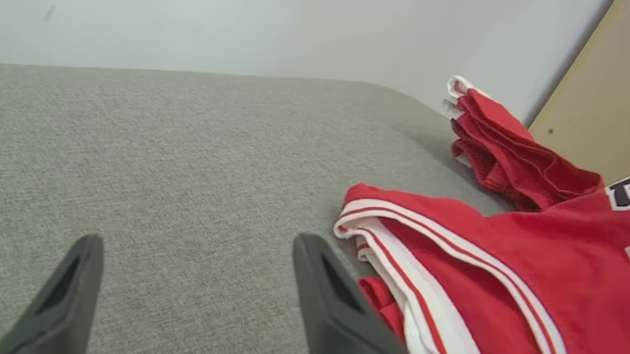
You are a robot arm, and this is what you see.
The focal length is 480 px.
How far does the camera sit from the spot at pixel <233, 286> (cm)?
Approximately 20 cm.
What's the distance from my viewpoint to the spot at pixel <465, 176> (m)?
It's roughly 0.41 m from the lens.
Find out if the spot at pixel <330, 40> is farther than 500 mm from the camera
Yes
